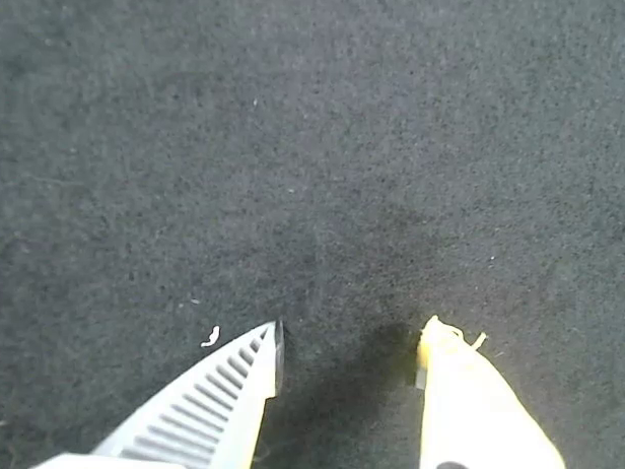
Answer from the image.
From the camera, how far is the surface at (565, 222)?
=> 0.137 m.
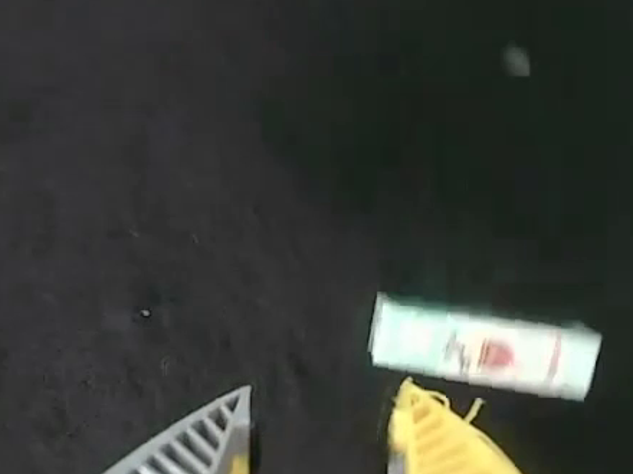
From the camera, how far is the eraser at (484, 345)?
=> 0.201 m.
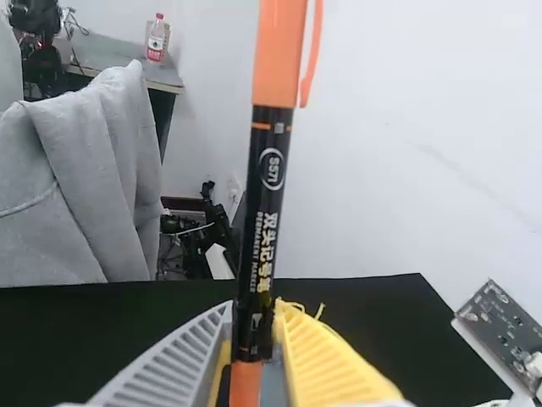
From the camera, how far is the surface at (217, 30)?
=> 1.499 m.
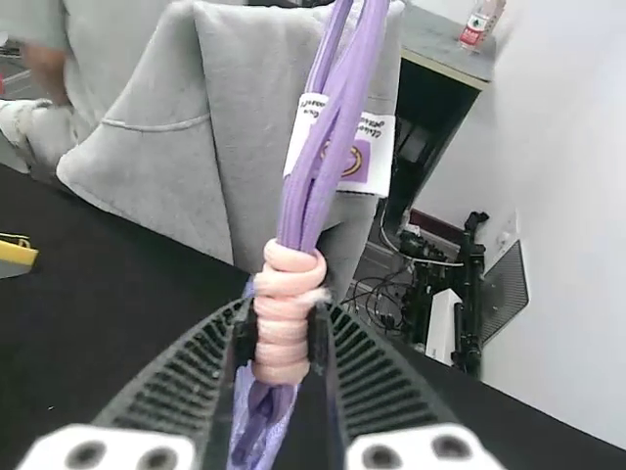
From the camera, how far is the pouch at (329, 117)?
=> 0.128 m.
